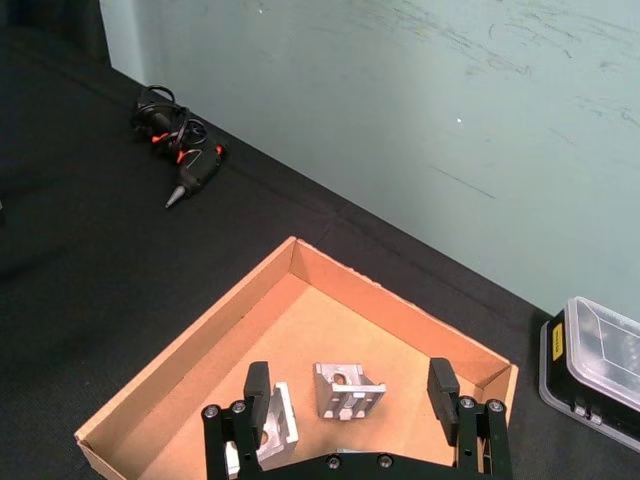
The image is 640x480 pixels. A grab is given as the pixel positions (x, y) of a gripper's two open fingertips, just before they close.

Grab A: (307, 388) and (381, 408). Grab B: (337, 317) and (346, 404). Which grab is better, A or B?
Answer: A

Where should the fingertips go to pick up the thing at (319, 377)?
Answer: [[333, 348], [352, 453]]

